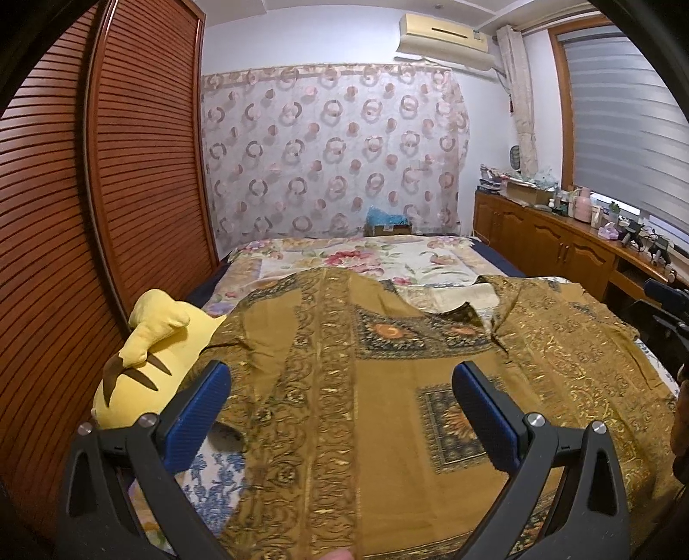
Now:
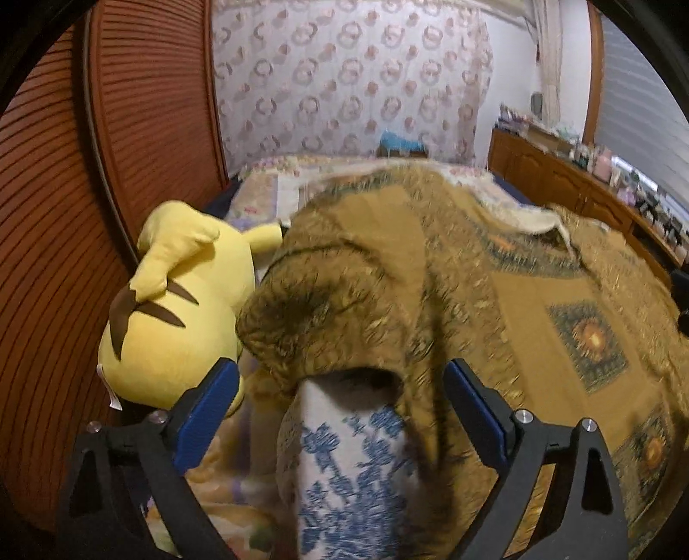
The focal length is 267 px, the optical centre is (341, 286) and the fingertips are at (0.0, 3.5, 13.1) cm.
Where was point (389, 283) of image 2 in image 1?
[253, 372]
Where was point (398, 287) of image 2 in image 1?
[260, 375]
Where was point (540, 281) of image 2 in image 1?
[421, 364]
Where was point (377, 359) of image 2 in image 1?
[221, 418]
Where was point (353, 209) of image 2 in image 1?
[256, 313]
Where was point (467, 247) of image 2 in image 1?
[338, 341]
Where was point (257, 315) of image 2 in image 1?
[185, 387]
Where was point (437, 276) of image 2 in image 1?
[290, 369]
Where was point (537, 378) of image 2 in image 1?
[373, 452]
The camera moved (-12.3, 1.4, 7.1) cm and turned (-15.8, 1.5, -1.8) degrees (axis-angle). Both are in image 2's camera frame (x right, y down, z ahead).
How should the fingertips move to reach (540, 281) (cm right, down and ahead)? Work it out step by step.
In image 1: (421, 364)
Lens distortion: too large to triangulate
Depth by eye ~ 21.5 cm
Right of the camera ~ 20.2 cm
Down from the camera ~ -0.5 cm
Offset = (right, down, depth) - fingertips = (20.2, -0.5, 21.5) - (0.0, 3.5, 13.1) = (20.2, -4.0, 8.4) cm
Between the fingers? no
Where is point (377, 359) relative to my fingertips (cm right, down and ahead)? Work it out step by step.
In image 1: (221, 418)
Lens distortion: too large to triangulate
Depth by eye ~ 13.6 cm
Right of the camera = (x - centre x) * depth / focal length = (377 - 341) * 13.6 / 267 = 1.8 cm
Down from the camera = (y - centre y) * depth / focal length = (359 - 286) * 13.6 / 267 = 3.7 cm
Offset = (right, down, depth) - fingertips = (1.8, 3.7, 13.6) - (0.0, 3.5, 13.1) = (1.8, 0.2, 0.5) cm
Between the fingers? yes
